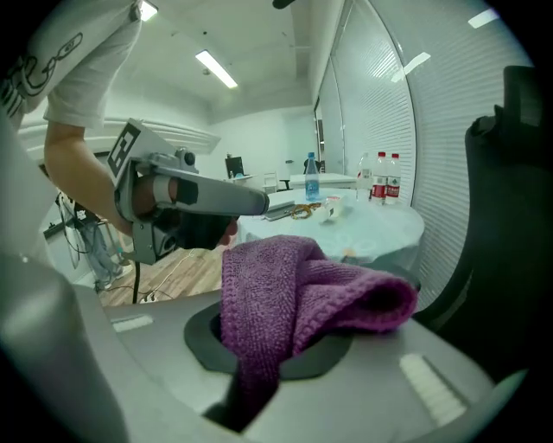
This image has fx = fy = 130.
- Camera-to-point at (245,156) range?
- 3.51 metres
- Give the pixel coordinates of a round table.
- (380,227)
